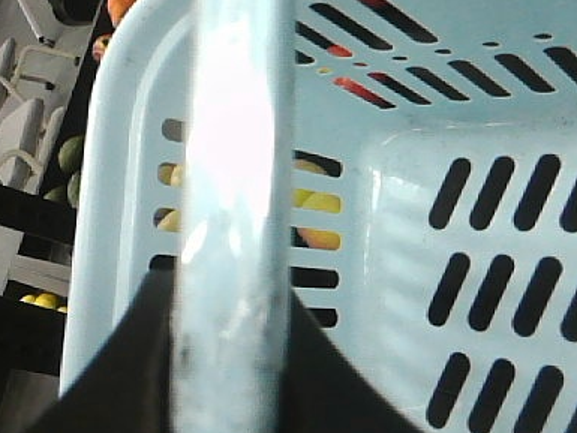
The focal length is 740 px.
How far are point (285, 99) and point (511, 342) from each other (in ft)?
0.807

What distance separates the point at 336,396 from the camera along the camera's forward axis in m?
0.083

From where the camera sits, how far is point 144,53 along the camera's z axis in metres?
0.263

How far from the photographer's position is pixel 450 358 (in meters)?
0.322

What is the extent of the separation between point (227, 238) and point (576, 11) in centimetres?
17.7

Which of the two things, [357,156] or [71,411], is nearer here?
[71,411]

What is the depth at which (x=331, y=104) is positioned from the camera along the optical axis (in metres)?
0.318

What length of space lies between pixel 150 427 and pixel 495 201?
26.3 cm

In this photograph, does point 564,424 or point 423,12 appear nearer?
point 423,12

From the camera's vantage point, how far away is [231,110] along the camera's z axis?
0.279 ft

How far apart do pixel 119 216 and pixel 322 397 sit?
188 mm

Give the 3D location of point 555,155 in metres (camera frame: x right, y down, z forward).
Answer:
(0.104, -0.025, 0.305)

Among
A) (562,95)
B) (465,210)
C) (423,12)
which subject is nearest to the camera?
(423,12)

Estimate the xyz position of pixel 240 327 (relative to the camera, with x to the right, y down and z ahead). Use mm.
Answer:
(-5, 12, 82)

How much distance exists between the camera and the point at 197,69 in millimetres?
89

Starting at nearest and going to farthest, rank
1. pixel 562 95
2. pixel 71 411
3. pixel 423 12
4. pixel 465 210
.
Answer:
pixel 71 411 → pixel 423 12 → pixel 562 95 → pixel 465 210

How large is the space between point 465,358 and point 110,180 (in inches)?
6.38

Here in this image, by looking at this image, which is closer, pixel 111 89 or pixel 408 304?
pixel 111 89

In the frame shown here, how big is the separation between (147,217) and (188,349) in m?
0.181

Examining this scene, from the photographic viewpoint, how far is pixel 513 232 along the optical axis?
312mm

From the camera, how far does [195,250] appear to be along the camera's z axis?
8.4 cm

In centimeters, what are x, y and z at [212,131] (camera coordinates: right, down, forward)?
(-0.9, -1.0, 8.5)

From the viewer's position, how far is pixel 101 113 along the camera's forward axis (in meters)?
0.256
